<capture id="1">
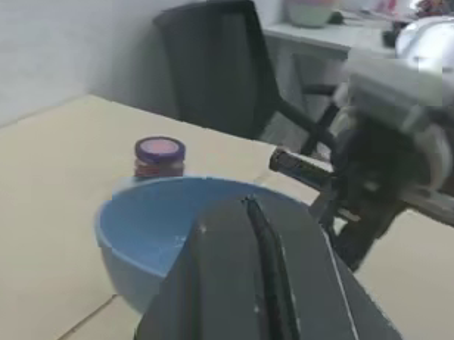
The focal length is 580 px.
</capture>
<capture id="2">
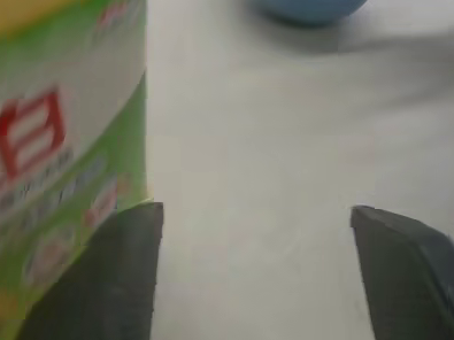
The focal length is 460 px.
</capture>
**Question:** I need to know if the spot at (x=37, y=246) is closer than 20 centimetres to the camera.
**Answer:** yes

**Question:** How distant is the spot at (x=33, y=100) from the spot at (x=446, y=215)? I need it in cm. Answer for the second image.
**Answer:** 25.6 centimetres

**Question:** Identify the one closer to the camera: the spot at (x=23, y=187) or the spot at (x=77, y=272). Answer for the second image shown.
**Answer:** the spot at (x=77, y=272)

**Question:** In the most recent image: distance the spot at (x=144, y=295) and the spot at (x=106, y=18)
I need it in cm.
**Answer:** 5.9 centimetres

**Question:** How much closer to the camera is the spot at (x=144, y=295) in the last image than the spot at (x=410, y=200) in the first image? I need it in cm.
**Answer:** 24.6 centimetres

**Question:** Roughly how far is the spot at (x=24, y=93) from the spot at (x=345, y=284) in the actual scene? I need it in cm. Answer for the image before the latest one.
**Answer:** 84.2 centimetres

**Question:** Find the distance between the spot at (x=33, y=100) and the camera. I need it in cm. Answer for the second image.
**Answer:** 9.2 centimetres

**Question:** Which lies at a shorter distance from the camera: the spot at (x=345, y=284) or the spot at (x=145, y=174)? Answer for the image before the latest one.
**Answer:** the spot at (x=345, y=284)

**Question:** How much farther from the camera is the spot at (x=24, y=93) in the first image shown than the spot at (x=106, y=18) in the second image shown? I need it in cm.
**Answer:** 74.5 centimetres

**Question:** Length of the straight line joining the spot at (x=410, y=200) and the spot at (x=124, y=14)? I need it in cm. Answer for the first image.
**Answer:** 74.9 centimetres

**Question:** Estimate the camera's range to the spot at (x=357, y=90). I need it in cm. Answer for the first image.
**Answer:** 30.1 centimetres

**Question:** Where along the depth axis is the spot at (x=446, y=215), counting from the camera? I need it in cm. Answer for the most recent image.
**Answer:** 27.5 centimetres

